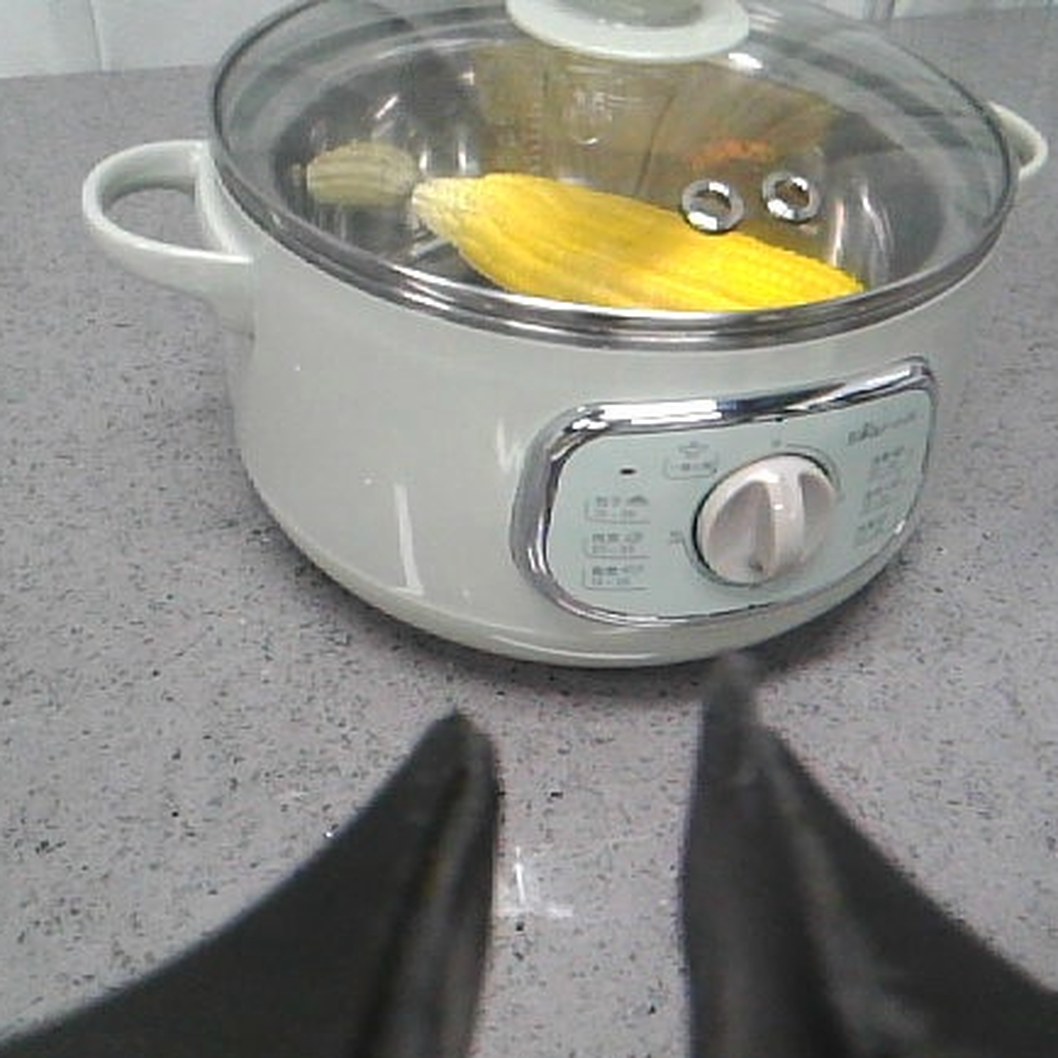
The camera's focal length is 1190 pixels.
### Does a 75 millimetres opening suffice to grasp the knob seen at (766, 513) across its width?
Options: No | Yes
Yes

### Which one's further back, the corn seen at (544, 237) or the pot?
Options: the pot | the corn
the corn

### How far back from the lens is the knob seen at (766, 513)?
Options: 306 millimetres | 489 millimetres
306 millimetres

### How far is the corn seen at (544, 237) located from the pot seen at (544, 476)?
Options: 269 millimetres | 141 millimetres | 74 millimetres
141 millimetres

